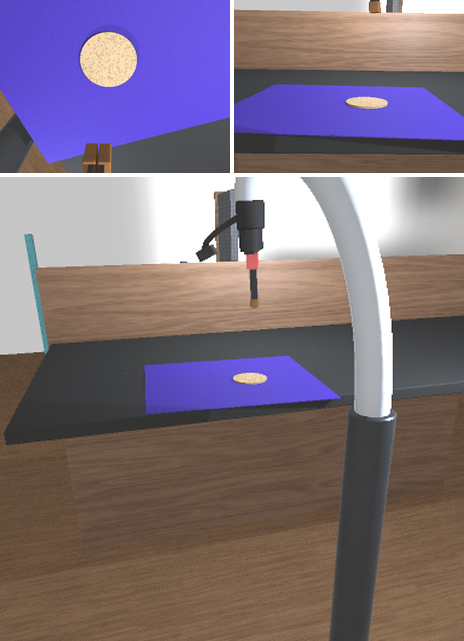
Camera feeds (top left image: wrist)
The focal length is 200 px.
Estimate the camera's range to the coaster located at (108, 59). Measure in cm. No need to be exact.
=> Approximately 30 centimeters
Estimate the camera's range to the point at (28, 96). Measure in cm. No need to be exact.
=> Approximately 33 centimeters
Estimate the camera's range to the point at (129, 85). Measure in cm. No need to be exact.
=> Approximately 32 centimeters
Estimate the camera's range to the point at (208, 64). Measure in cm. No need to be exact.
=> Approximately 31 centimeters
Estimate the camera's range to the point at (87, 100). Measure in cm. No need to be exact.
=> Approximately 33 centimeters
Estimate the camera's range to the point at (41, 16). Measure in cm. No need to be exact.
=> Approximately 27 centimeters
